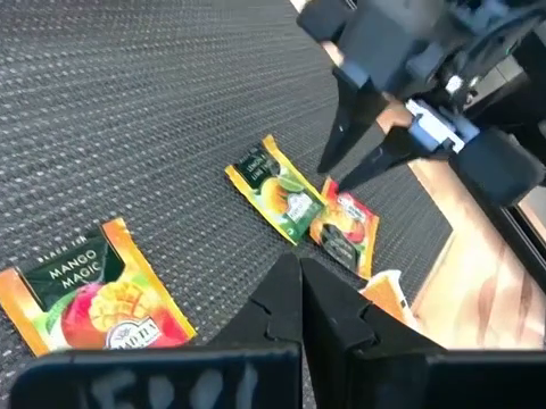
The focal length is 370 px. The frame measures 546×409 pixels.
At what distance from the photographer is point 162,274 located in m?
0.21

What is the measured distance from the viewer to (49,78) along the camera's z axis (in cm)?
21.7

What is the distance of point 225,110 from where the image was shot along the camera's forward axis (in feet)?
0.97

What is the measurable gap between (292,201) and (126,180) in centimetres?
12.3

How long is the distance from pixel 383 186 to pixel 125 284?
0.28 meters

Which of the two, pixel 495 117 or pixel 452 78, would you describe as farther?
pixel 495 117

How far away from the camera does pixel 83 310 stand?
6.85 inches

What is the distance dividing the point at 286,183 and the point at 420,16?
0.15 m

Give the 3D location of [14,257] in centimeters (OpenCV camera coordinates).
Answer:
(-12.0, 2.5, 16.8)

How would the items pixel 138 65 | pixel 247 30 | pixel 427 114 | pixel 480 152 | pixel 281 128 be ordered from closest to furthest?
pixel 480 152 → pixel 427 114 → pixel 138 65 → pixel 281 128 → pixel 247 30

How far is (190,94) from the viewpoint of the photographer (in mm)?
279

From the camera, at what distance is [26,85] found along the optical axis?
206mm

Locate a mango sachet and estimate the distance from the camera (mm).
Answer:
(90, 301), 177 mm

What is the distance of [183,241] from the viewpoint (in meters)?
0.22

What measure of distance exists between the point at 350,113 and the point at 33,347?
22.4 cm

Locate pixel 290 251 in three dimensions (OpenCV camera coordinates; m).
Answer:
(0.013, 0.035, 0.270)

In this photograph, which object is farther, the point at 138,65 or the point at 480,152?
the point at 138,65

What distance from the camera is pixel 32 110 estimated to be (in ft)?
0.66
